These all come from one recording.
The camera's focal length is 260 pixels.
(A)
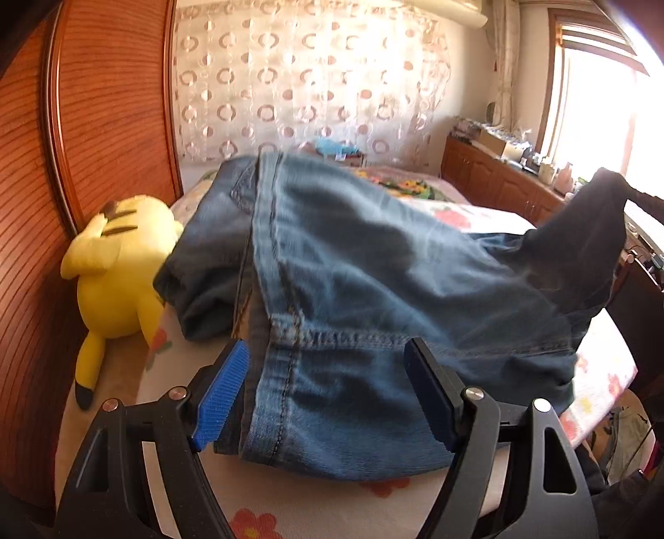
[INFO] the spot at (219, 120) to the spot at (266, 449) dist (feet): 7
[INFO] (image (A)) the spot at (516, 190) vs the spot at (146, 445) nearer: spot at (146, 445)
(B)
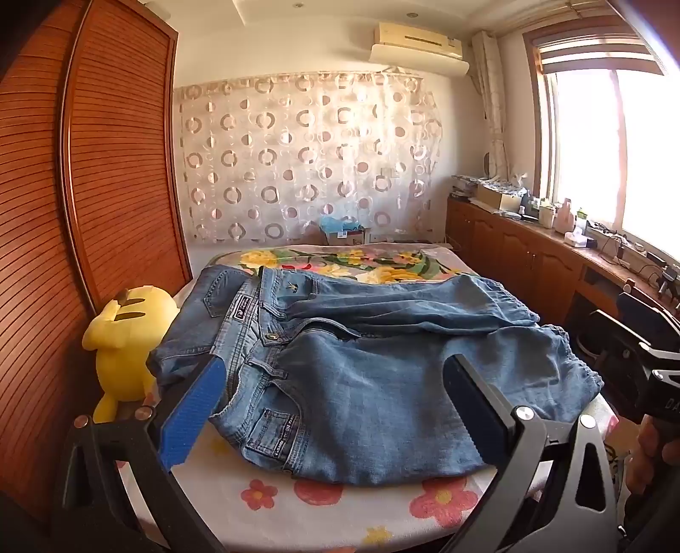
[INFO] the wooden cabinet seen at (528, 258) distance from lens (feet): 4
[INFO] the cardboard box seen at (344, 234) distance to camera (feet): 6
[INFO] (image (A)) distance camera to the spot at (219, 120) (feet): 5
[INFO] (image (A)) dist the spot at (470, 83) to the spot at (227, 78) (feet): 7
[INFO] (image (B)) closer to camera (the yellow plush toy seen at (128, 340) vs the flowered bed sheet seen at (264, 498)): flowered bed sheet
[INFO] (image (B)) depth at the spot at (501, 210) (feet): 5
